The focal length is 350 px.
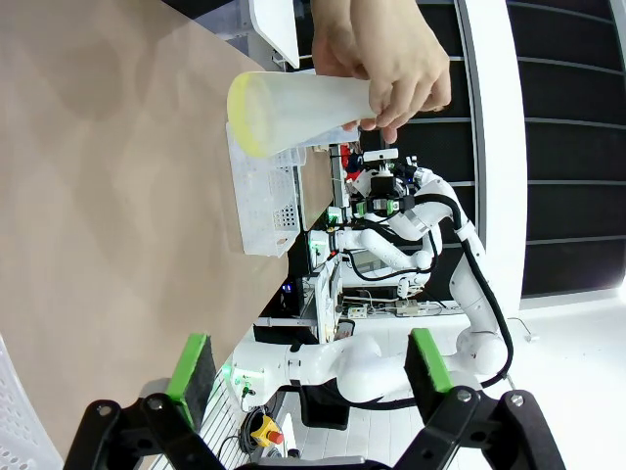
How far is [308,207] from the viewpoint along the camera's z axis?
193.6 cm

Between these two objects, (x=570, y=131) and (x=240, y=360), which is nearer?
(x=240, y=360)

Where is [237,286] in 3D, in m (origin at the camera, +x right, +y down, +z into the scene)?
(-0.142, 0.085, 0.662)

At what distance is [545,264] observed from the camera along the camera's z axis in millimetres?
4361

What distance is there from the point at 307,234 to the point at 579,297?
4941mm

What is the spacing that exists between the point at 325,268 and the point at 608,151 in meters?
4.62

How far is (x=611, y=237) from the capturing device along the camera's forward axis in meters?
4.02

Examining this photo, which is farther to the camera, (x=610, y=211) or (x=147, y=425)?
(x=610, y=211)

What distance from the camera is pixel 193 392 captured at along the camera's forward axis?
4.64 inches

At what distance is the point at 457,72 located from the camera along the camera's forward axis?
388.4 cm

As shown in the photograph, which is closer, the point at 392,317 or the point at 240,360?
the point at 240,360

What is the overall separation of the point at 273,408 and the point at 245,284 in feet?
2.00

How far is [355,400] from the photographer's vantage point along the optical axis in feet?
2.58

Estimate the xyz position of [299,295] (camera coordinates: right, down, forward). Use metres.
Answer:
(-0.102, 0.459, 3.013)

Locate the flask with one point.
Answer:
(304, 107)

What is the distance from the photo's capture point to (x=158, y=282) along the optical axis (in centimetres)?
41.8

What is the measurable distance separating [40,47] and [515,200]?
4902 mm

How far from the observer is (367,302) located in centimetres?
522.5
